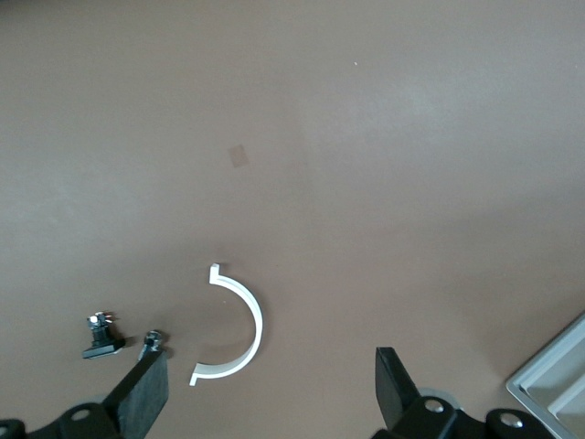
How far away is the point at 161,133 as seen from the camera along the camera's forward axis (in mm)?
513

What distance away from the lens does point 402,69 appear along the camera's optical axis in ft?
1.664

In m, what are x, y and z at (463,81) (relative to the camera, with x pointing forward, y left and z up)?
(0.511, -0.245, 0.206)

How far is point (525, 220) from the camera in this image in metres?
0.540

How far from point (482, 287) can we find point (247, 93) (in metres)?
0.465

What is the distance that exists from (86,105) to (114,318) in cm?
32.2

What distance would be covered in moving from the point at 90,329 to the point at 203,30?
47.2 centimetres

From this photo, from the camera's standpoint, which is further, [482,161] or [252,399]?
[252,399]

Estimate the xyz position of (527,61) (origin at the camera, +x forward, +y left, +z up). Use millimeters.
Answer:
(508, -337, 234)

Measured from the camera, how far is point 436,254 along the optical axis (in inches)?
21.47

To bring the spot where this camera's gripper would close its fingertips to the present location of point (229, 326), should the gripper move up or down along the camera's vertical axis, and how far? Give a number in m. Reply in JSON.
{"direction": "down", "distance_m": 0.100}

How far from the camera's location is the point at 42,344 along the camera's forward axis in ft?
1.818

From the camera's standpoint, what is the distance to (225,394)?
1.875 feet

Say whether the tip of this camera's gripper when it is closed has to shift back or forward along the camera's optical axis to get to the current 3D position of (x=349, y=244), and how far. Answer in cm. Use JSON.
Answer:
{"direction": "forward", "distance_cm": 37.7}

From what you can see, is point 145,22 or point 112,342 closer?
point 145,22

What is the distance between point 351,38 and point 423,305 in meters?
0.413

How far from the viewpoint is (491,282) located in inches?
21.77

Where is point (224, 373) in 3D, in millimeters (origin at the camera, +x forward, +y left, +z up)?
(550, 111, -234)

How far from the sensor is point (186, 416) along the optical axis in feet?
1.890

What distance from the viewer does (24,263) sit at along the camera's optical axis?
537mm

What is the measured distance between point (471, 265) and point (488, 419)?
19.68 inches

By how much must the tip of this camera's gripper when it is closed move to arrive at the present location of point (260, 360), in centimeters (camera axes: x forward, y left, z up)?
(40.0, 4.6, -15.7)

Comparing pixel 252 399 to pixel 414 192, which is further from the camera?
pixel 252 399

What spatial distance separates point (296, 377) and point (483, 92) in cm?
52.0

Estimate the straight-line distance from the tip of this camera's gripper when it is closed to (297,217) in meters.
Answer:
0.377
